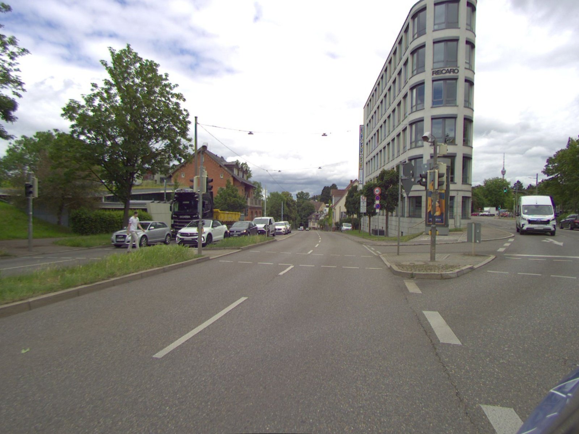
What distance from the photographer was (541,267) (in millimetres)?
10317

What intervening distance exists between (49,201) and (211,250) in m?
17.4

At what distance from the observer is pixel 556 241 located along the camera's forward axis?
18716 mm

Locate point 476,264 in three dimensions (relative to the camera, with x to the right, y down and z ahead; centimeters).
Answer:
(550, 135, 1086)

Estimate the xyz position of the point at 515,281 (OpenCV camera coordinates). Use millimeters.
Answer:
(5096, 1402, 8395)

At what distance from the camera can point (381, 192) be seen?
1320 inches

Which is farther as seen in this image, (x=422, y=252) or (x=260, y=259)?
(x=422, y=252)

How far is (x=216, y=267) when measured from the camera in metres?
10.3

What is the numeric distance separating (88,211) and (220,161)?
3052 centimetres

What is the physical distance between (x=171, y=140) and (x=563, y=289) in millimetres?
19905

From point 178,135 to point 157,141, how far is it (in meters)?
2.66

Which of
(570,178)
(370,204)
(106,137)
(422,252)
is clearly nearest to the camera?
(422,252)

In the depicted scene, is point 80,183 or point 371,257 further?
point 80,183

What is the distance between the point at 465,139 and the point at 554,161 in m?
50.6

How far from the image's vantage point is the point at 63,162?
26.4 metres

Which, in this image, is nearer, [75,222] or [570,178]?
[75,222]

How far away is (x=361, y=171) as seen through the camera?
2705 inches

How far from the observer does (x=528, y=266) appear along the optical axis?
10539 mm

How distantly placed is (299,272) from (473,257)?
6.83 meters

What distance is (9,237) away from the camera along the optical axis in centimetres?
2062

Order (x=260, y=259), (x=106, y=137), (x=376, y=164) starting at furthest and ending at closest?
(x=376, y=164)
(x=106, y=137)
(x=260, y=259)

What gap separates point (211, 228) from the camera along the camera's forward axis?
1976cm

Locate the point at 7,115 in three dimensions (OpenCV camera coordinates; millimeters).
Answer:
(-14309, -4950, 17554)
